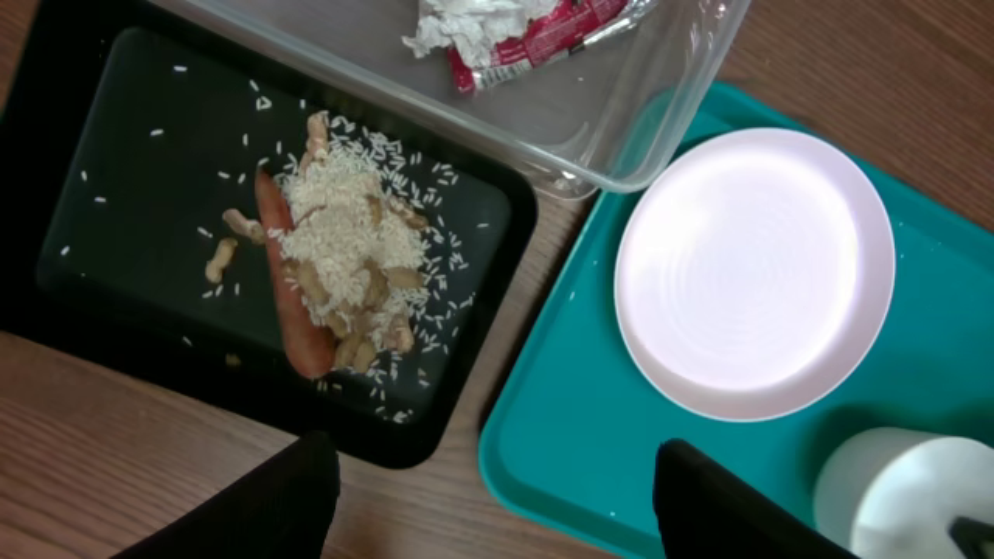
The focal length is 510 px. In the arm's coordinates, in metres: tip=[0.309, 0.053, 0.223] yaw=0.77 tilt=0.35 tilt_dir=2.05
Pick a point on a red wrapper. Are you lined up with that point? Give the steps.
Red wrapper: at (550, 41)
Spot straight below the gripper: (458, 291)
Error right in the image ~ 0.049 m
Error up in the image ~ 0.144 m
Image right, in the arm's axes = (cos(yaw), sin(yaw)) = (cos(0.77), sin(0.77)) = (0.718, 0.696)
Image up, in the arm's axes = (-sin(yaw), cos(yaw)) = (-0.696, 0.718)
Move = error right * image right + error up * image up = 0.049 * (0.718, 0.696) + 0.144 * (-0.696, 0.718) = (-0.065, 0.137) m
Target = tip + move = (0.309, 0.053) + (-0.065, 0.137) = (0.244, 0.190) m
Length of the move = sqrt((-0.065)**2 + 0.137**2) = 0.152 m
Lined up (within 0.02 m)? 0.152 >= 0.02, so no
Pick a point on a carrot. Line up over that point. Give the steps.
Carrot: at (308, 347)
Spot straight below the gripper: (458, 291)
Error right in the image ~ -0.088 m
Error up in the image ~ -0.029 m
Image right, in the arm's axes = (cos(yaw), sin(yaw)) = (cos(0.77), sin(0.77)) = (0.718, 0.696)
Image up, in the arm's axes = (-sin(yaw), cos(yaw)) = (-0.696, 0.718)
Move = error right * image right + error up * image up = -0.088 * (0.718, 0.696) + (-0.029) * (-0.696, 0.718) = (-0.043, -0.082) m
Target = tip + move = (0.309, 0.053) + (-0.043, -0.082) = (0.266, -0.029) m
Length of the move = sqrt((-0.043)**2 + (-0.082)**2) = 0.093 m
Lined up before moving (within 0.02 m)? 0.093 >= 0.02, so no
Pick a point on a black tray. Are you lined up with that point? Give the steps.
Black tray: at (115, 317)
Spot straight below the gripper: (458, 291)
Error right in the image ~ -0.208 m
Error up in the image ~ -0.017 m
Image right, in the arm's axes = (cos(yaw), sin(yaw)) = (cos(0.77), sin(0.77)) = (0.718, 0.696)
Image up, in the arm's axes = (-sin(yaw), cos(yaw)) = (-0.696, 0.718)
Move = error right * image right + error up * image up = -0.208 * (0.718, 0.696) + (-0.017) * (-0.696, 0.718) = (-0.138, -0.157) m
Target = tip + move = (0.309, 0.053) + (-0.138, -0.157) = (0.171, -0.104) m
Length of the move = sqrt((-0.138)**2 + (-0.157)**2) = 0.209 m
Lined up (within 0.02 m)? 0.209 >= 0.02, so no
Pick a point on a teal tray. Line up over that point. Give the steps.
Teal tray: at (581, 421)
Spot straight below the gripper: (458, 291)
Error right in the image ~ 0.083 m
Error up in the image ~ -0.089 m
Image right, in the arm's axes = (cos(yaw), sin(yaw)) = (cos(0.77), sin(0.77)) = (0.718, 0.696)
Image up, in the arm's axes = (-sin(yaw), cos(yaw)) = (-0.696, 0.718)
Move = error right * image right + error up * image up = 0.083 * (0.718, 0.696) + (-0.089) * (-0.696, 0.718) = (0.122, -0.006) m
Target = tip + move = (0.309, 0.053) + (0.122, -0.006) = (0.431, 0.047) m
Length of the move = sqrt(0.122**2 + (-0.006)**2) = 0.122 m
Lined up before moving (within 0.02 m)? 0.122 >= 0.02, so no
